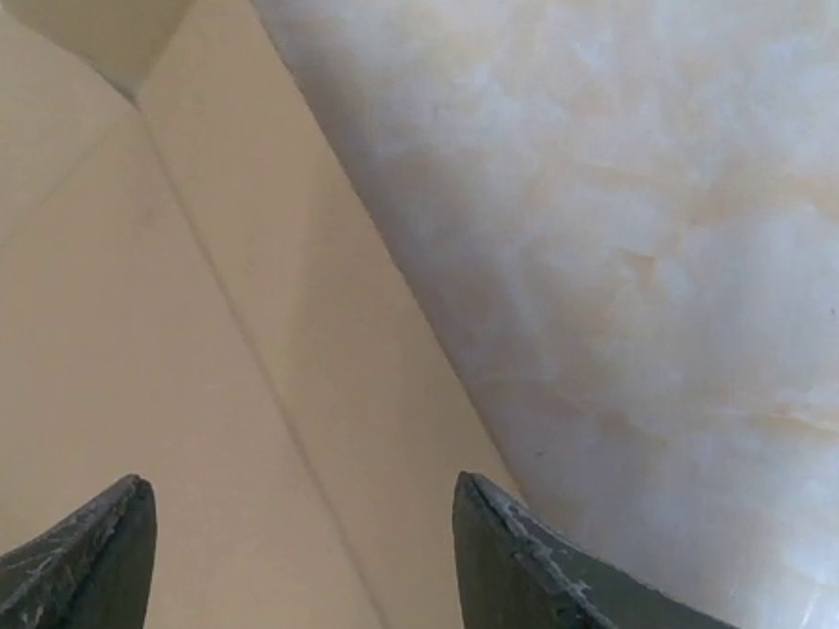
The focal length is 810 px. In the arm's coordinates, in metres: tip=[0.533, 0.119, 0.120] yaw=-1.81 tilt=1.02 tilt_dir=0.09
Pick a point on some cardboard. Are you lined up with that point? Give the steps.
Cardboard: at (122, 284)
Going straight down, the gripper lands at: (465, 470)
Gap right in the image ≈ -0.129 m
Gap up in the image ≈ 0.064 m
Image right, in the arm's axes = (cos(yaw), sin(yaw)) = (cos(-1.81), sin(-1.81)) = (-0.237, -0.972)
Image up, in the arm's axes = (-sin(yaw), cos(yaw)) = (0.972, -0.237)
Move = gap right * image right + gap up * image up = -0.129 * (-0.237, -0.972) + 0.064 * (0.972, -0.237) = (0.093, 0.110) m
Target = tip + move = (0.533, 0.119) + (0.093, 0.110) = (0.626, 0.229) m
Length of the move = sqrt(0.093^2 + 0.110^2) = 0.144 m
Lined up (within 0.02 m)? 0.144 >= 0.02, so no
